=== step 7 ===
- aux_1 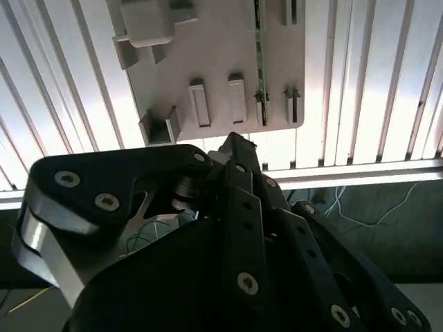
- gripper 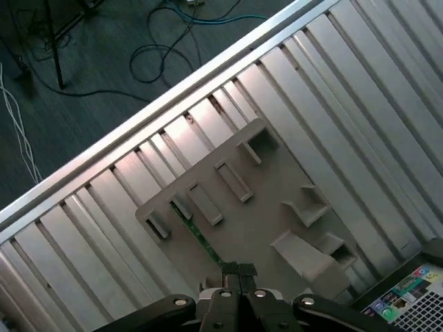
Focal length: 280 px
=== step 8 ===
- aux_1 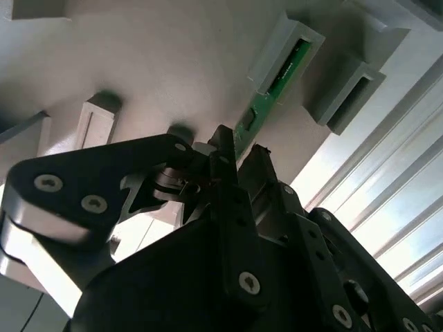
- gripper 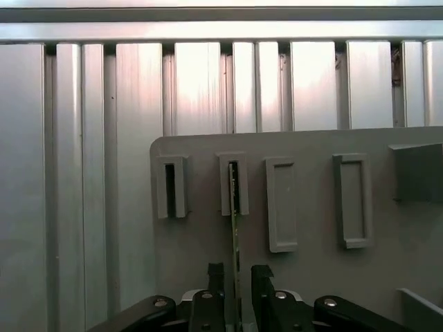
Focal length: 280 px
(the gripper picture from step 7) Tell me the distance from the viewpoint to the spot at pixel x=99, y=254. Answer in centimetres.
35.5 centimeters

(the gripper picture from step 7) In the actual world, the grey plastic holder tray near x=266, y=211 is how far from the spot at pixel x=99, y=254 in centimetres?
22.5 centimeters

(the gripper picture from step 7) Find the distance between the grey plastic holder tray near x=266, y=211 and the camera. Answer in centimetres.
35.6 centimeters

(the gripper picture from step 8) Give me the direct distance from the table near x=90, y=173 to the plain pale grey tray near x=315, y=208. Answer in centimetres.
15.1 centimeters

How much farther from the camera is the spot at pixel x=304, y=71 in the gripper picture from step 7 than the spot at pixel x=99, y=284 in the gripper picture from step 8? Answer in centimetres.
18.8 centimeters

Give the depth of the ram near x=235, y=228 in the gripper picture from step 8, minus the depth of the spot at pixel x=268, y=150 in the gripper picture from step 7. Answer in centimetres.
-19.6 centimeters

